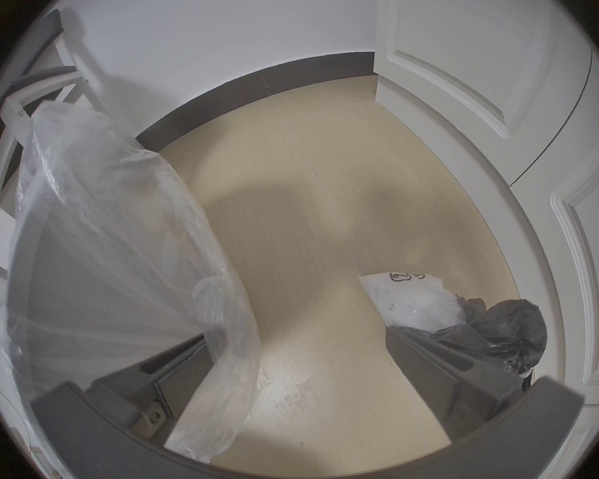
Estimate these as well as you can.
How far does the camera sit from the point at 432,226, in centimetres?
about 23.4 cm

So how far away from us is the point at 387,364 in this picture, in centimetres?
about 17.4 cm

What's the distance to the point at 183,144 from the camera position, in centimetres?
about 45.1 cm

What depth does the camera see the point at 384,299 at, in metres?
about 0.169 m

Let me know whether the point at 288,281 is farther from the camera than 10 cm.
yes

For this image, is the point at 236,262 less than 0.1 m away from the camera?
no

